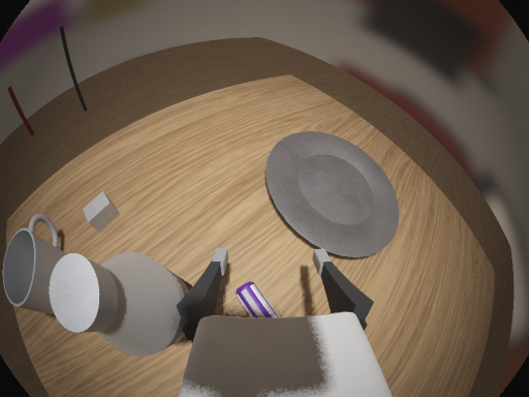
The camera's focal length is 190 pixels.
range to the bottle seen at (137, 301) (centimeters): 6.3
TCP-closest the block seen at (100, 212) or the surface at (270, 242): surface at (270, 242)
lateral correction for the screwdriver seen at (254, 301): left
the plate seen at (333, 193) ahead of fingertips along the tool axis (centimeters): 13.8
